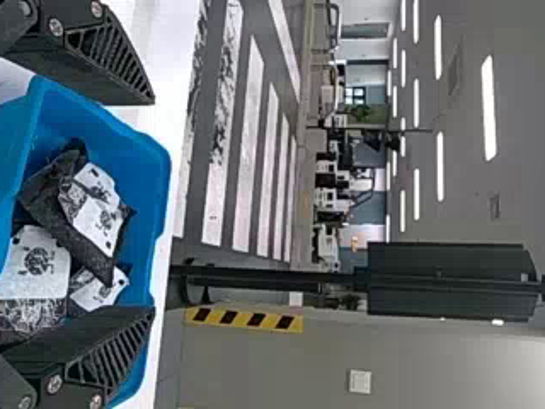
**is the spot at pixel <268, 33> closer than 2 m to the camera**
no

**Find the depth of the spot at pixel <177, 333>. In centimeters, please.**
241.9 cm

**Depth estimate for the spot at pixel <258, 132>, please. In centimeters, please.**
418.6 cm

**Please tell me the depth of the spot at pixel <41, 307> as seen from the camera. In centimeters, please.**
38.6 cm

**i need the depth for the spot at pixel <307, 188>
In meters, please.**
7.800 m

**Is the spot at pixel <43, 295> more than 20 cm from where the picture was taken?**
yes

